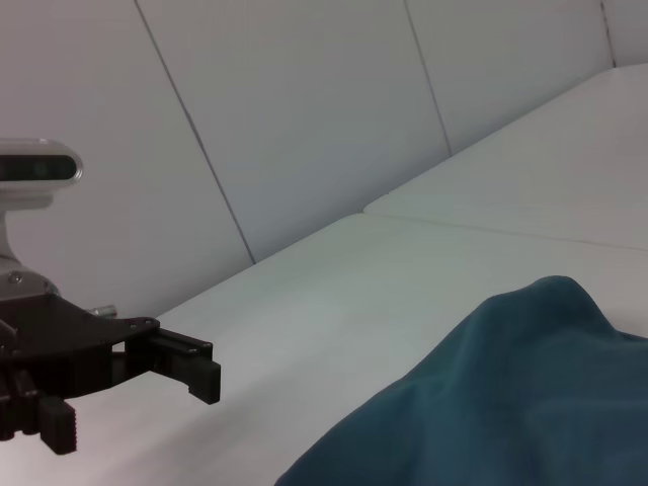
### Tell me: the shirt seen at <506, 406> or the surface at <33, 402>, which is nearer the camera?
The surface at <33, 402>

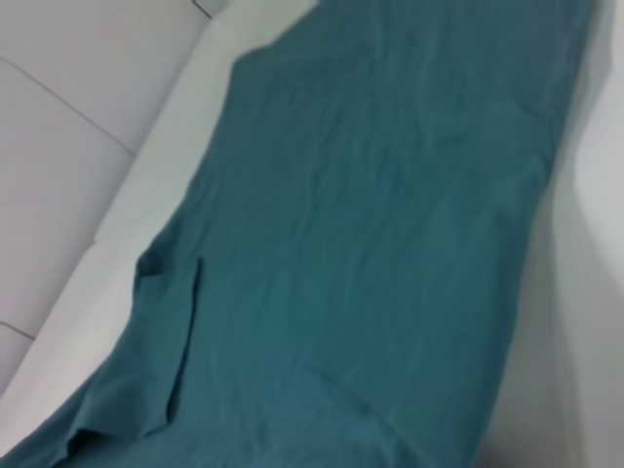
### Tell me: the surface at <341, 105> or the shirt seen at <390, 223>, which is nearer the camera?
The shirt seen at <390, 223>

